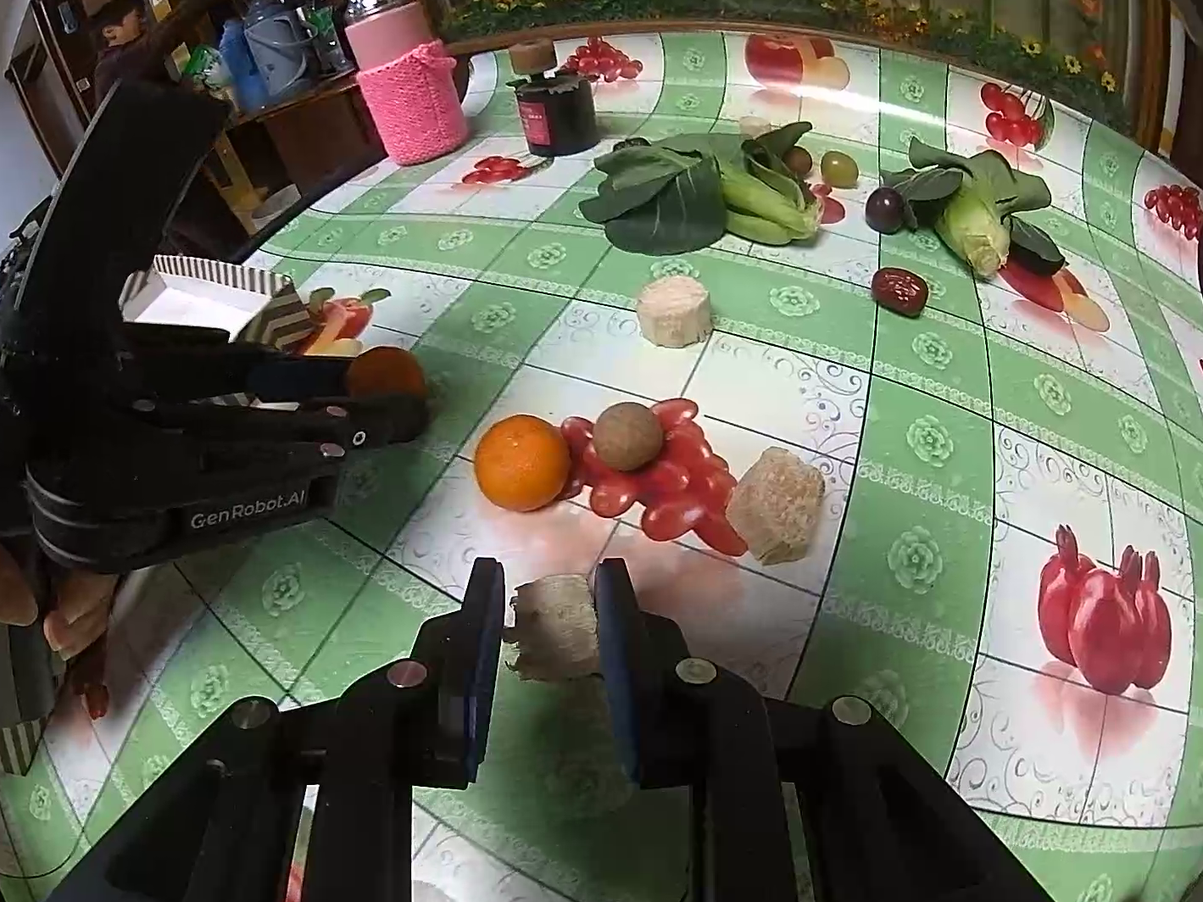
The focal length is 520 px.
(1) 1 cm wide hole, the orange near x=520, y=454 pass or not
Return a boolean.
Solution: False
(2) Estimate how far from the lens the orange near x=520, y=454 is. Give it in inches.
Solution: 6.2 in
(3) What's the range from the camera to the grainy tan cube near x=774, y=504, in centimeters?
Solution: 13.4 cm
